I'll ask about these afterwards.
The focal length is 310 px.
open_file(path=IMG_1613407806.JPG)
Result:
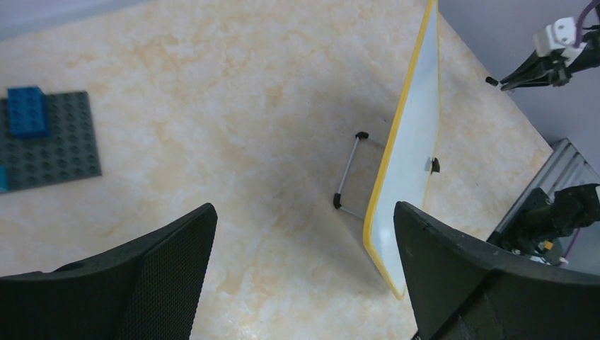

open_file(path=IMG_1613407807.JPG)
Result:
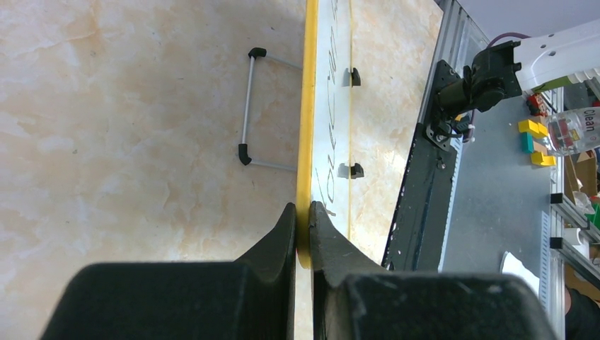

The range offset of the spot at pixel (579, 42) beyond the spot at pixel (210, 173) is 7.6cm.
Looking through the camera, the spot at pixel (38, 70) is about 27.6cm away.
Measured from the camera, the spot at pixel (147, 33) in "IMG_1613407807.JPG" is 33.4cm away.
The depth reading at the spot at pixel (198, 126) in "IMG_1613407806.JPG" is 47.5cm.
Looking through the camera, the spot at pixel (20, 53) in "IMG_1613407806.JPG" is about 42.7cm away.
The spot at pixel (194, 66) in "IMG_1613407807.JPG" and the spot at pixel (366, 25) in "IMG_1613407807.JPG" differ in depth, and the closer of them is the spot at pixel (194, 66) in "IMG_1613407807.JPG".
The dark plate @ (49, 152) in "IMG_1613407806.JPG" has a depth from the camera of 39.1cm.
